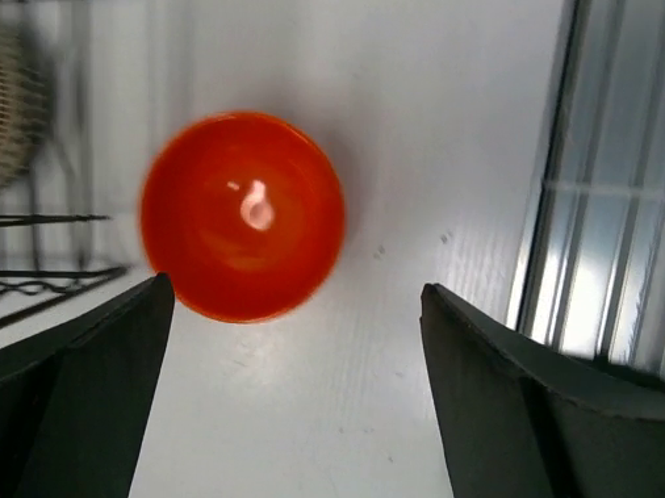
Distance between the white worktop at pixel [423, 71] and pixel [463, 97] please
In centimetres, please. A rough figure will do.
3
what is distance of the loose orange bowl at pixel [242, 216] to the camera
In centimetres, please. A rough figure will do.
30
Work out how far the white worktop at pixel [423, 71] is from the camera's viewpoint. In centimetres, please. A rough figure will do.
31
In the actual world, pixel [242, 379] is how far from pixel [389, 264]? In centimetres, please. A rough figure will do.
12
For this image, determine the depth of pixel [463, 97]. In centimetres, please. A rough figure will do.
31
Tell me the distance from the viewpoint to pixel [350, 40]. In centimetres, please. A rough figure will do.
31
